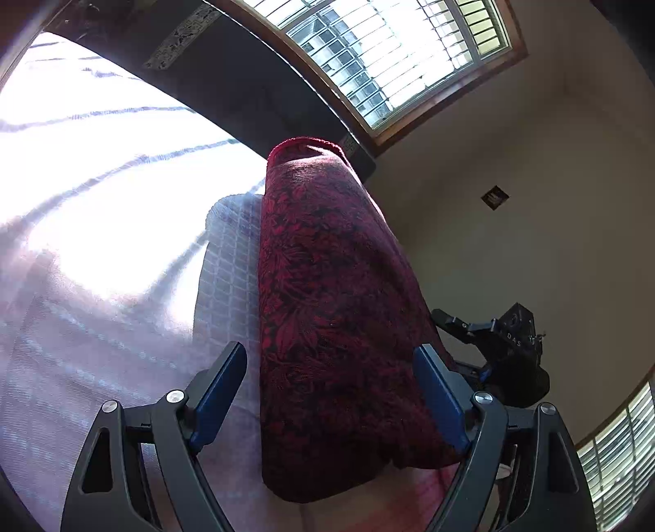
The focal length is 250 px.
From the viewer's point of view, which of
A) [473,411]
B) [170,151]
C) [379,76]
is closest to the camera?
[473,411]

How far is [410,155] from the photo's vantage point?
154.2cm

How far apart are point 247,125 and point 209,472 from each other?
1.141 metres

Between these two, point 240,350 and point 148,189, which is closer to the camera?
point 240,350

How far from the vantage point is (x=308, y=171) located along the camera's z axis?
221mm

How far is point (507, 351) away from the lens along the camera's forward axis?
21.2cm

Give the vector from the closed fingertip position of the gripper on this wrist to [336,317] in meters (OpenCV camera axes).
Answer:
(0.004, -0.014, 0.000)

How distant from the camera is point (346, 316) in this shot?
0.132m

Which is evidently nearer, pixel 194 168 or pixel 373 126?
pixel 194 168

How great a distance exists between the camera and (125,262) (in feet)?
0.341

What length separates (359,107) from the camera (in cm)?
140.4

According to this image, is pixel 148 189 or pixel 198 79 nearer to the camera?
pixel 148 189

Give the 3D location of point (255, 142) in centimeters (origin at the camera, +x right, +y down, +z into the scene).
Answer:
(-31.9, -59.0, 96.3)

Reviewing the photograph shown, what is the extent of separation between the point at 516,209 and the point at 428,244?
774mm

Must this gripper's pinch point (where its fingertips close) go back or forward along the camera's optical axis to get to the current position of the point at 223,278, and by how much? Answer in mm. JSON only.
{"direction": "forward", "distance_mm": 37}

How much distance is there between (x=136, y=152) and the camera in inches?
5.86

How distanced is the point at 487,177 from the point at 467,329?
1.982 m

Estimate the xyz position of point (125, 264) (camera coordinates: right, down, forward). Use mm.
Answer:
(-109, -7, 104)

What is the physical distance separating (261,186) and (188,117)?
16.3 cm

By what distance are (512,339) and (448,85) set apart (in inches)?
75.02

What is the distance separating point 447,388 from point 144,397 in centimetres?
12.3

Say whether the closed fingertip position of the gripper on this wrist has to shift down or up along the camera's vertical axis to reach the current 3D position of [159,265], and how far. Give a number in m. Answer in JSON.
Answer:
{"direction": "up", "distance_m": 0.041}

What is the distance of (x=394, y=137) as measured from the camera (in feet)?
4.672

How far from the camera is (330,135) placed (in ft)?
3.669

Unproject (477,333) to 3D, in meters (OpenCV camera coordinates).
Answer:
(0.160, 0.061, 0.233)

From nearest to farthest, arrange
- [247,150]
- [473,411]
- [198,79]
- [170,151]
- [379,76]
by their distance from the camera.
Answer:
[473,411] < [170,151] < [247,150] < [198,79] < [379,76]

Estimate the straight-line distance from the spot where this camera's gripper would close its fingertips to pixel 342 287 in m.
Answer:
0.033
